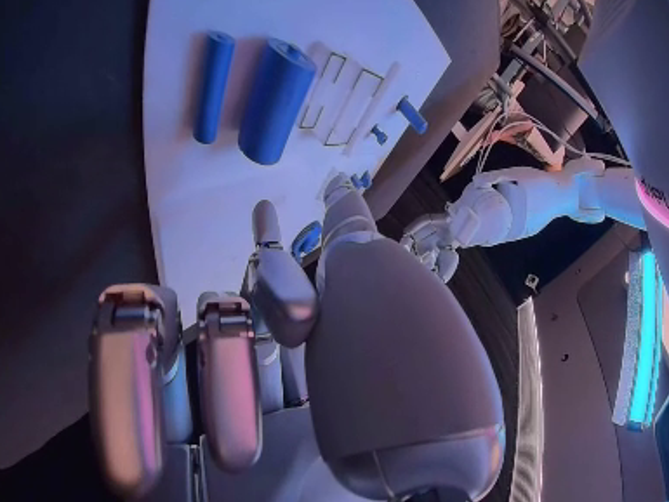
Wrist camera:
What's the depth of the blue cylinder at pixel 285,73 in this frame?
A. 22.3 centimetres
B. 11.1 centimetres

B

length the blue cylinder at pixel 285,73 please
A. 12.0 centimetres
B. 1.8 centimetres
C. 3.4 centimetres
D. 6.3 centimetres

D

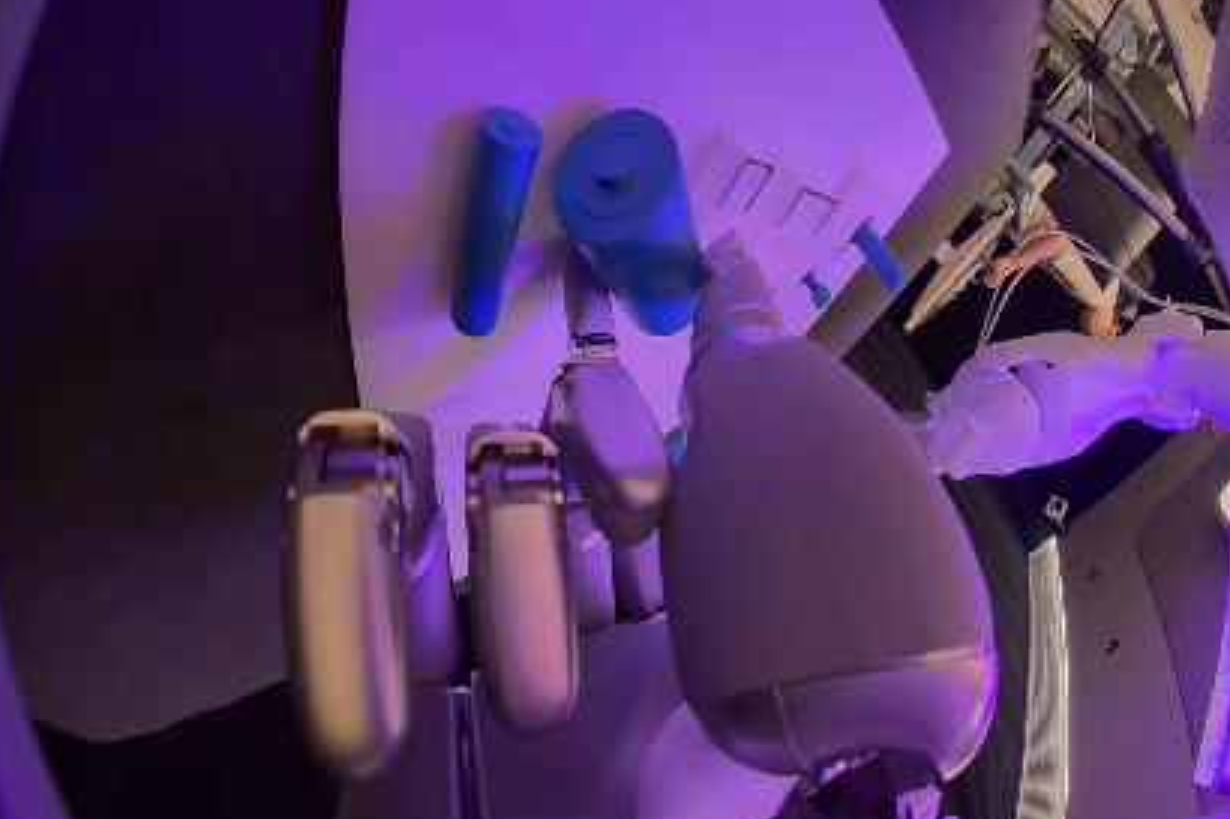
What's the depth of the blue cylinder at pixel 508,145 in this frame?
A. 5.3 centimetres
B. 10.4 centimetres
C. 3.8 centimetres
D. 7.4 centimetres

D

